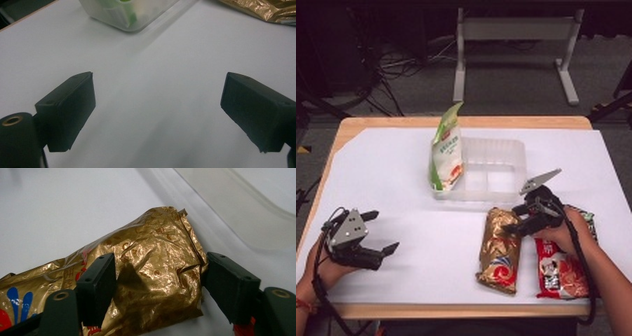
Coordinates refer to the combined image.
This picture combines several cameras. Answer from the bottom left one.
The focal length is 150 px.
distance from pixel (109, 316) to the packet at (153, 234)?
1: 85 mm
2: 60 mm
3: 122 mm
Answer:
2: 60 mm
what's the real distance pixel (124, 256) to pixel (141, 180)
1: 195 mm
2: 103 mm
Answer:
2: 103 mm
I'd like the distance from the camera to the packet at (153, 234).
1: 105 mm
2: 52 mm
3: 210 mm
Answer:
1: 105 mm
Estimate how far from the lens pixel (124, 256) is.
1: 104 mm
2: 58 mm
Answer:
1: 104 mm
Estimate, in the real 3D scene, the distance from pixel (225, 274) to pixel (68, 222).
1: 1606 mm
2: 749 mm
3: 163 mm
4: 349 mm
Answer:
3: 163 mm
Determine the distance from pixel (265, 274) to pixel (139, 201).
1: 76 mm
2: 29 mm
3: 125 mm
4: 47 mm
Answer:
3: 125 mm
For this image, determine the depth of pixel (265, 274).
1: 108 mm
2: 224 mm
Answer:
1: 108 mm
